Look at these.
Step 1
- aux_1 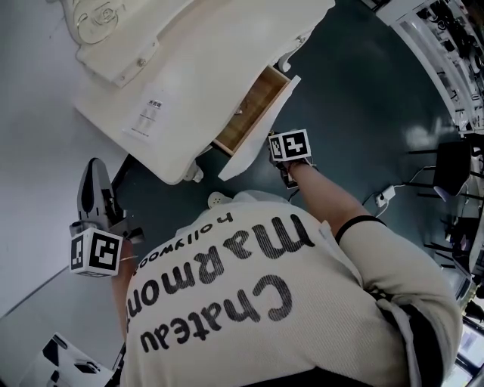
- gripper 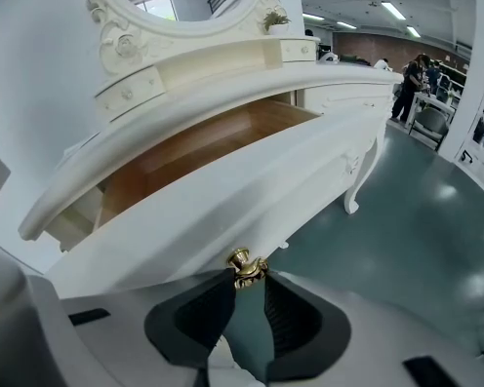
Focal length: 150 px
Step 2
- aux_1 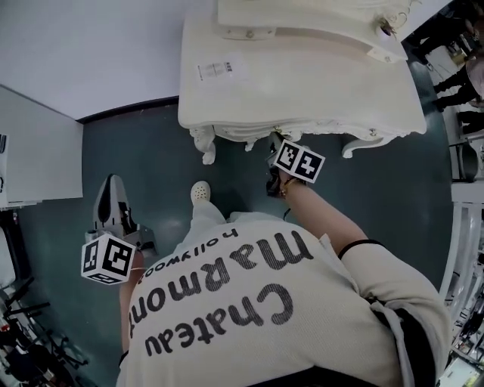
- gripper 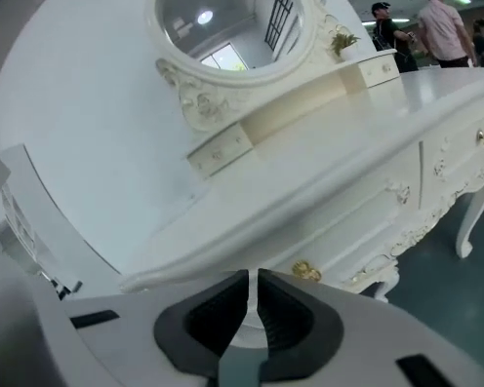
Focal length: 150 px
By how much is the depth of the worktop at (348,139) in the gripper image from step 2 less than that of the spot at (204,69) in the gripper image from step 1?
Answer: 26.0 cm
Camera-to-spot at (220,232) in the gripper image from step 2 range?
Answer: ~13.5 cm
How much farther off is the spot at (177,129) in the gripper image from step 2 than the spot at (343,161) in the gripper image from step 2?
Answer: ~38.8 cm
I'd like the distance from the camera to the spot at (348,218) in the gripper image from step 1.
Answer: ~72.5 cm
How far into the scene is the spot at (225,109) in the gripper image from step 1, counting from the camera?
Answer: ~15.5 cm
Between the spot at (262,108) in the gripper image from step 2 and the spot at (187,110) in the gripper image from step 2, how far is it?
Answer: ~24.0 cm
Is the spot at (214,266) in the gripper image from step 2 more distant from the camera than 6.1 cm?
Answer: yes
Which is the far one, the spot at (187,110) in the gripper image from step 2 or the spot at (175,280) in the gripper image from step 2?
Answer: the spot at (187,110) in the gripper image from step 2
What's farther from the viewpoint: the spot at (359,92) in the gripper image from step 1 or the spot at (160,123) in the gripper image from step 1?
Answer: the spot at (359,92) in the gripper image from step 1
